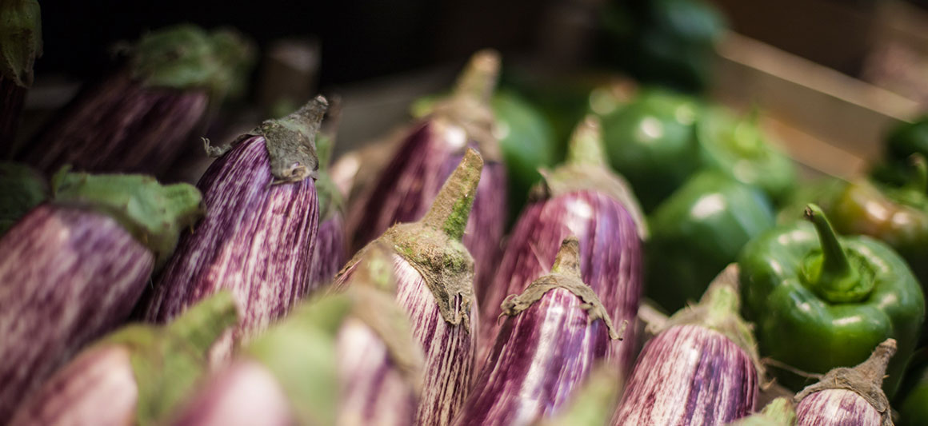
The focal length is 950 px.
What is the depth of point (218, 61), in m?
0.484
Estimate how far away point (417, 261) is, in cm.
37.6
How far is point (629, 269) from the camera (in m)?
0.465
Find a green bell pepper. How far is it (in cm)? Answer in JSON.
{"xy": [701, 236], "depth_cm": 57.0}
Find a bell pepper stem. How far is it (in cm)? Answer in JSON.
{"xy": [830, 260], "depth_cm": 45.9}
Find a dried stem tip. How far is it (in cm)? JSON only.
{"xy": [456, 197], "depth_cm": 39.1}
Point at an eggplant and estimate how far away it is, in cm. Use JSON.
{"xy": [250, 229], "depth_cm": 37.2}
